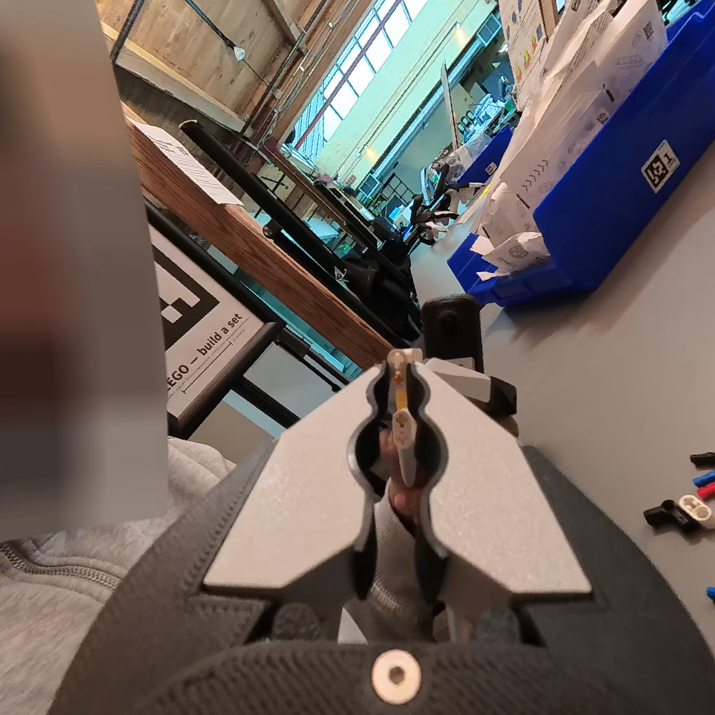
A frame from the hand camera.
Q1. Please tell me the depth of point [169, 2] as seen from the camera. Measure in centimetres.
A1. 386.3 cm

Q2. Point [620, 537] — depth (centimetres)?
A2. 6.4 cm

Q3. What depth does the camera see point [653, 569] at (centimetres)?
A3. 5.8 cm

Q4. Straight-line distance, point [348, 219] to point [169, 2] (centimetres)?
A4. 366.6 cm

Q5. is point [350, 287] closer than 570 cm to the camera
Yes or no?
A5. Yes

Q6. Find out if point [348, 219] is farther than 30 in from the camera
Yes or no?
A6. Yes

